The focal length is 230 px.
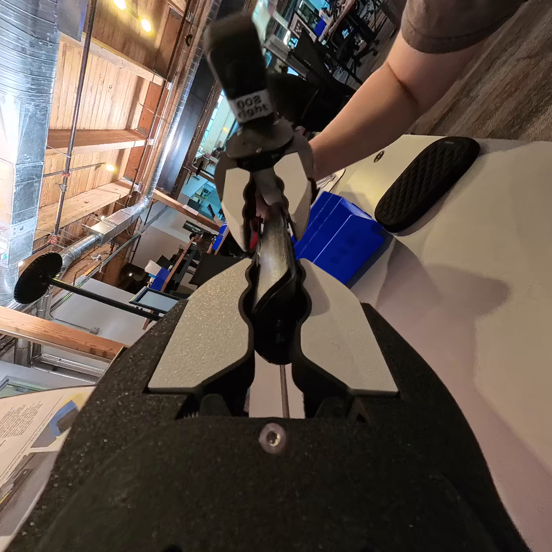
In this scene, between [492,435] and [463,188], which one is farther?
[463,188]

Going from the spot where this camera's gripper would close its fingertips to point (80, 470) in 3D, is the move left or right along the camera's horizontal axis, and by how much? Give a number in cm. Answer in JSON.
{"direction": "left", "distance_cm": 3.9}

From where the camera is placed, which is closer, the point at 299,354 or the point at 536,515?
the point at 299,354

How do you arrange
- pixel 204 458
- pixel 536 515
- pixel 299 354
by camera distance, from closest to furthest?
1. pixel 204 458
2. pixel 299 354
3. pixel 536 515

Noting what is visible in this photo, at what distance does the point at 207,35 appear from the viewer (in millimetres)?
176

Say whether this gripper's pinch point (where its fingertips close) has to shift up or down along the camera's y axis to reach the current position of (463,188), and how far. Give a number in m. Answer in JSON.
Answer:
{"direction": "up", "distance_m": 0.130}

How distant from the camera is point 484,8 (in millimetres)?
237

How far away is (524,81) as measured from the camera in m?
1.162

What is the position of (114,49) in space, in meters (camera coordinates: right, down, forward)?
(-2.264, -3.174, 3.242)

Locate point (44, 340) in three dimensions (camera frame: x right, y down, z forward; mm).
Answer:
(-2363, 657, 2366)

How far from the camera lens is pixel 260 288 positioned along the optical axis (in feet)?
0.307

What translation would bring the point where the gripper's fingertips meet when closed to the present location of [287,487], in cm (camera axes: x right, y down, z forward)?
(0.3, 4.7, -10.2)

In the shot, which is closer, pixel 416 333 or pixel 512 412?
pixel 512 412

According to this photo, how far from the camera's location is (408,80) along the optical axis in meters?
0.318

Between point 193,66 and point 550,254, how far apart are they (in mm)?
6284

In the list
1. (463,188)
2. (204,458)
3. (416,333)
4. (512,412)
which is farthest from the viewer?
(463,188)

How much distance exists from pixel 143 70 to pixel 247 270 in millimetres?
5382

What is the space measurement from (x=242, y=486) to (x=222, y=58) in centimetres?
25.7

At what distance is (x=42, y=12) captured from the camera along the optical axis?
61.20 inches

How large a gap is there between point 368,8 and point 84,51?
179.90 inches

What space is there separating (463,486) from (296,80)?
211.2cm

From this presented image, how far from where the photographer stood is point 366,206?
589 millimetres

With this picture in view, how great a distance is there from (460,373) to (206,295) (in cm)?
30.2

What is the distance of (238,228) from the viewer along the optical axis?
20.3cm

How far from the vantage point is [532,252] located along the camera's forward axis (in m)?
0.252

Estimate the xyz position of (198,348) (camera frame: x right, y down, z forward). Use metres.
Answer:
(-0.025, 0.023, 0.073)

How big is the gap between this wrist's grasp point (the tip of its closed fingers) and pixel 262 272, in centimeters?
4.2
